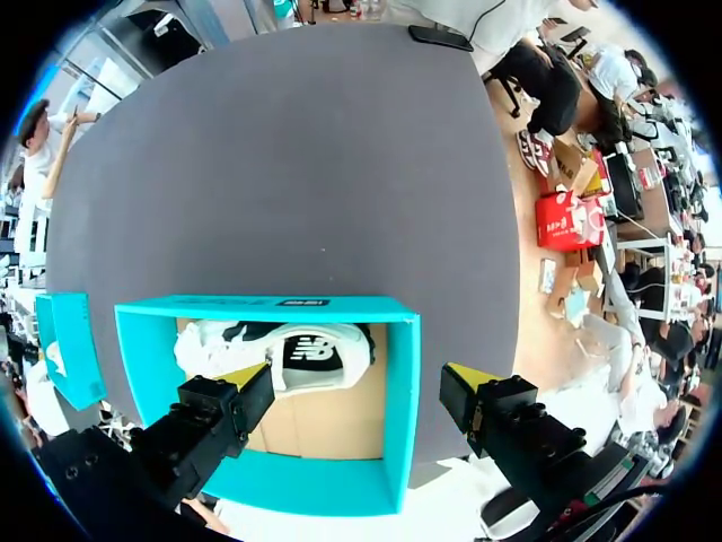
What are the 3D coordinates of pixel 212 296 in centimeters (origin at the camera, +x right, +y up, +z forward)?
(-22.4, -3.0, 31.7)

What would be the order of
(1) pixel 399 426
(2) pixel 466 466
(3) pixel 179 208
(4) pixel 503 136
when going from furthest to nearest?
(4) pixel 503 136, (2) pixel 466 466, (3) pixel 179 208, (1) pixel 399 426

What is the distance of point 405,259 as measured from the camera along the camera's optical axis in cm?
33.7

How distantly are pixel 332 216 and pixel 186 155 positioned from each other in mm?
321

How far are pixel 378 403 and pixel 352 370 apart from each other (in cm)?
14.9

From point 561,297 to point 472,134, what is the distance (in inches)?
49.71

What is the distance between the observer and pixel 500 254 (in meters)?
0.343

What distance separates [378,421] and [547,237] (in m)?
1.314

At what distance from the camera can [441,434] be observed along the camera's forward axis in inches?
13.57

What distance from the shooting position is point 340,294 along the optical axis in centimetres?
33.4

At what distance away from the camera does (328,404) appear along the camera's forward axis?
1.084ft

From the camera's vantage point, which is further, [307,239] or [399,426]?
[307,239]

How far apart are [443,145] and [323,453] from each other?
56.4 centimetres

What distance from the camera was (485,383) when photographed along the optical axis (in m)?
0.078

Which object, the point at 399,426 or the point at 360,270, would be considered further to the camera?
the point at 360,270

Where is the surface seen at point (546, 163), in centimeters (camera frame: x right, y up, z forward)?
(102.3, 61.8, 88.8)

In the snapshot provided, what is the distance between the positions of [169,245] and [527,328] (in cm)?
158.9

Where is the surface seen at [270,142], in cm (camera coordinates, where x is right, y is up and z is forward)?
(-14.5, 21.8, 32.7)

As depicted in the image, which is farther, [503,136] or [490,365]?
[503,136]

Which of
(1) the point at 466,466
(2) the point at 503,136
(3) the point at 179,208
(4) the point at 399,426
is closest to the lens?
(4) the point at 399,426

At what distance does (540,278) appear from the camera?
112.2cm

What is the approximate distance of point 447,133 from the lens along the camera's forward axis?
337mm

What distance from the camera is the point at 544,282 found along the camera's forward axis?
1.106m
